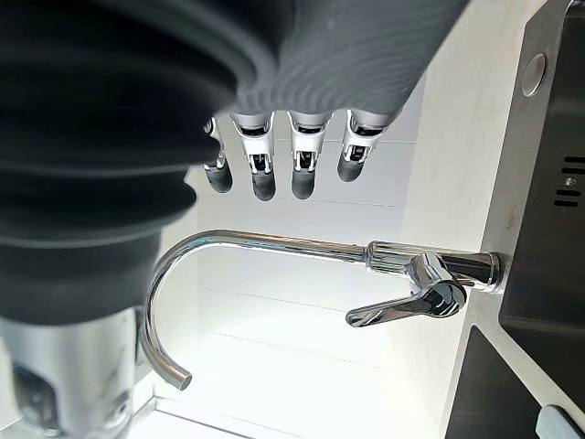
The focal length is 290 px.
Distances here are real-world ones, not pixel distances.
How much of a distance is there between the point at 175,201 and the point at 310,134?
9.3 cm

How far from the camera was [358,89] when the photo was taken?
7.9cm

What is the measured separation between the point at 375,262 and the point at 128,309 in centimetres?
33.5

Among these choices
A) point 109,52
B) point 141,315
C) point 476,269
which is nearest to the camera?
point 109,52

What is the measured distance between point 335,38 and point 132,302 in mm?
73

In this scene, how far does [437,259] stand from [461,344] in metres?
0.134

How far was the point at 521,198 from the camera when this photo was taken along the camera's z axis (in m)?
0.292

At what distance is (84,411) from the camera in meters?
0.061

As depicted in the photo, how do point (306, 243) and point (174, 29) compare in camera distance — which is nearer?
point (174, 29)

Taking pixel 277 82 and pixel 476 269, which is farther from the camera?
pixel 476 269

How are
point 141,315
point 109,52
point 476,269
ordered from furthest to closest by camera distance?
point 476,269 > point 141,315 > point 109,52

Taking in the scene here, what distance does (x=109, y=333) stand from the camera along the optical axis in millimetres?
61

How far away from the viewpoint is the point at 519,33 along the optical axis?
1.075ft

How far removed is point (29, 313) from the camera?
5.2 centimetres

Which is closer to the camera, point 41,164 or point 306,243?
point 41,164

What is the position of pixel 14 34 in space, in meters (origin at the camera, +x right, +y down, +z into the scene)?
(-0.044, -0.034, 0.046)

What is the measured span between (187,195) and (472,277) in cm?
36.1

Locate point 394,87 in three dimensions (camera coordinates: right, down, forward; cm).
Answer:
(3.1, -4.1, 7.9)

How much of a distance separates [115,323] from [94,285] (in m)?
0.011

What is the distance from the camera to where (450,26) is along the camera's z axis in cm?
6.6

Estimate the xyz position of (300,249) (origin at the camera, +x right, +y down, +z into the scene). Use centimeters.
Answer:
(2.8, 1.9, 39.4)

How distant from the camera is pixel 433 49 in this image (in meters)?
0.070

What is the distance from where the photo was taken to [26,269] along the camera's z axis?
1.94 inches
